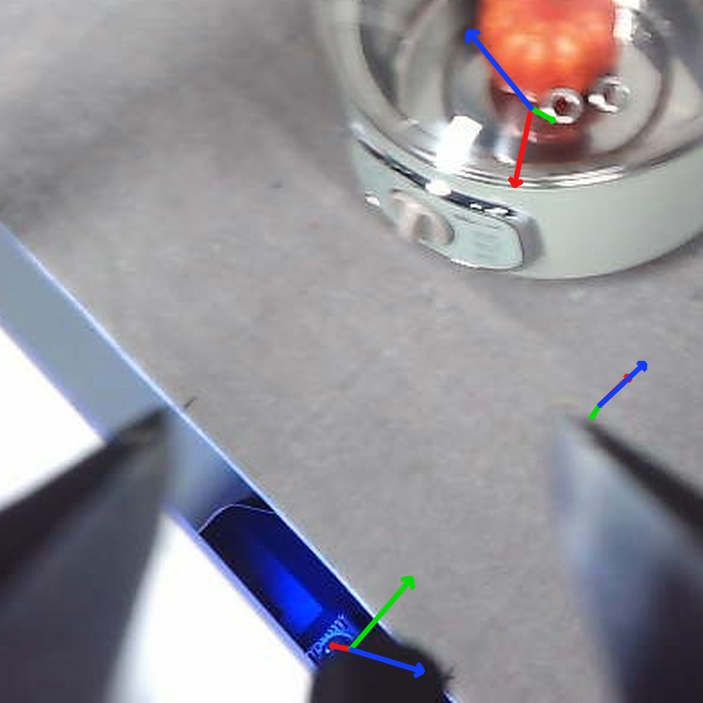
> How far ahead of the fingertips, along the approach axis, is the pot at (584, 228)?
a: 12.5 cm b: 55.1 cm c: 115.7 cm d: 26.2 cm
d
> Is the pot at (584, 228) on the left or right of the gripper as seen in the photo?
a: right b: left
a
